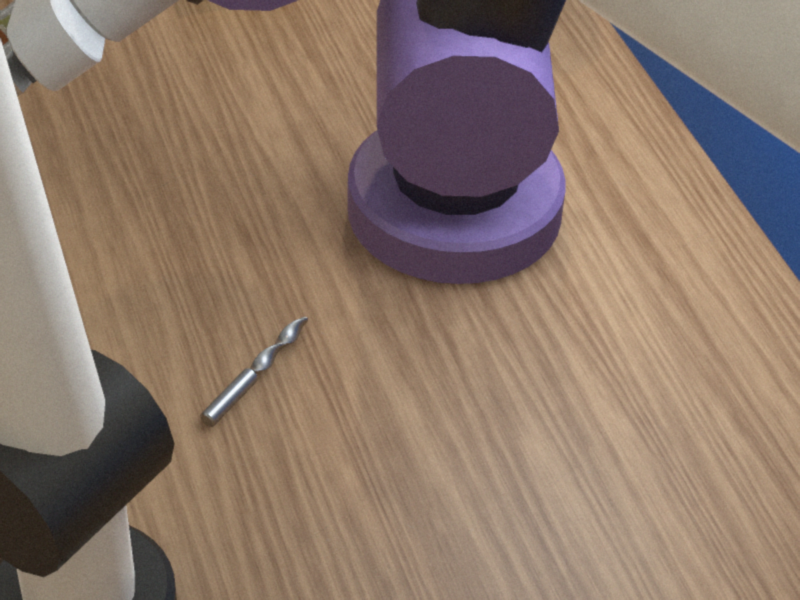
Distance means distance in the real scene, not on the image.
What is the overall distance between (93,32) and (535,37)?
0.26m

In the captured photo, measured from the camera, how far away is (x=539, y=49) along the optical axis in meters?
1.02

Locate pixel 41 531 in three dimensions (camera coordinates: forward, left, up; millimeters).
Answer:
(774, 158, -102)

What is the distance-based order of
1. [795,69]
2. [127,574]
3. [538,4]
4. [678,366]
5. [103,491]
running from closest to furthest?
[795,69] < [103,491] < [127,574] < [538,4] < [678,366]

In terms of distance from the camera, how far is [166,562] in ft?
2.95

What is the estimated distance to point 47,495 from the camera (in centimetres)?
76.8

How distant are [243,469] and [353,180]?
223 mm

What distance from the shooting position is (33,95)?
1223 millimetres

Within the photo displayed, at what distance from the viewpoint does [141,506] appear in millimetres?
966

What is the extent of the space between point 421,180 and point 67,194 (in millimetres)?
251

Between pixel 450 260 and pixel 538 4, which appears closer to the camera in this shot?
pixel 538 4

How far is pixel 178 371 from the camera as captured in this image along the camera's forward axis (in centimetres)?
104.0

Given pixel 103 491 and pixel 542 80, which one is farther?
pixel 542 80

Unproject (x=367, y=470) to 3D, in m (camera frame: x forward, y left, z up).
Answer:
(0.990, 0.018, -0.096)

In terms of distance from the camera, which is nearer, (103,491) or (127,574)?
(103,491)

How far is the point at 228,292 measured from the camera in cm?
108.9

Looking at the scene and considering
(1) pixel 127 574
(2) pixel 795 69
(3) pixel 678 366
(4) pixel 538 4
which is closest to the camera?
(2) pixel 795 69

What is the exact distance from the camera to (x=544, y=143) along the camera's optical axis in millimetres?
1032

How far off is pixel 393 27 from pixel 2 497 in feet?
1.33

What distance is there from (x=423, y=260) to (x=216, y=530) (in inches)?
9.03

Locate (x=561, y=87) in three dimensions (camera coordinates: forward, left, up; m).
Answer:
(1.248, -0.115, 0.152)

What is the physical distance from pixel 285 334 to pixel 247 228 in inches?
4.21

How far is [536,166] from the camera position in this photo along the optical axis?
1045 millimetres
